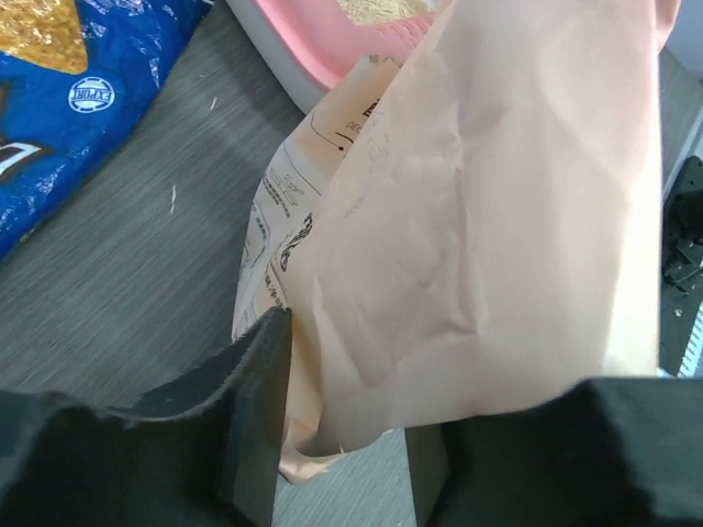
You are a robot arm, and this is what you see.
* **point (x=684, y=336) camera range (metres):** 0.481
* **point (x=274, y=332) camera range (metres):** 0.118
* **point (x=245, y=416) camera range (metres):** 0.079
